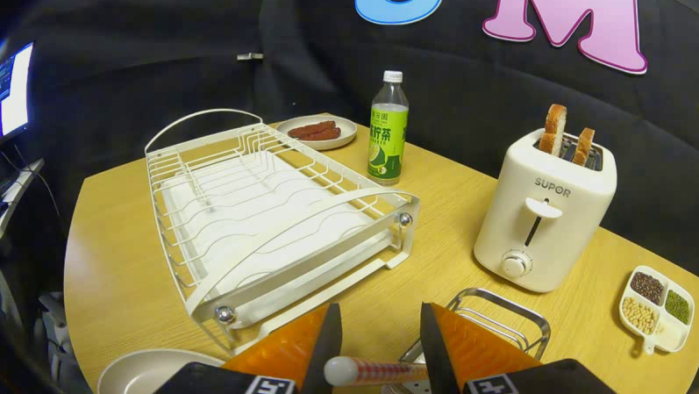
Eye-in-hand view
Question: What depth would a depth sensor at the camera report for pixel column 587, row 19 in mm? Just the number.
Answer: 272

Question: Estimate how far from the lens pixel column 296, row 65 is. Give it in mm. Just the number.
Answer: 886

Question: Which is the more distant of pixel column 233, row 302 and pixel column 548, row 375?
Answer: pixel column 233, row 302

